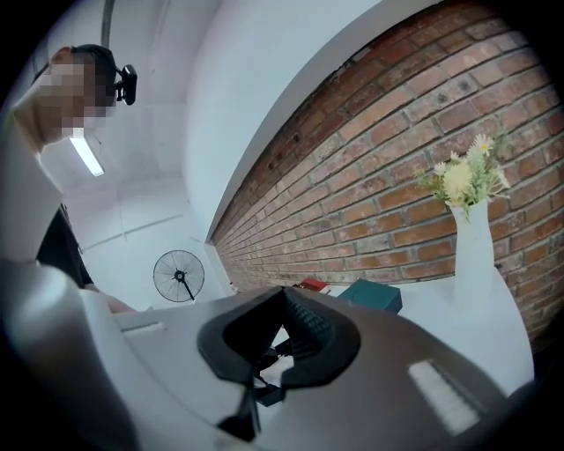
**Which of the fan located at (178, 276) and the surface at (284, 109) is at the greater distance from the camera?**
the fan located at (178, 276)

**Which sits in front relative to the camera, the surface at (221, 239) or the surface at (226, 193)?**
the surface at (226, 193)

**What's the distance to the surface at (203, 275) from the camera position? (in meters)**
2.056m

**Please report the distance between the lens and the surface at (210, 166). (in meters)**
0.867m

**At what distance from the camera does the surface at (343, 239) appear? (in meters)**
0.461m

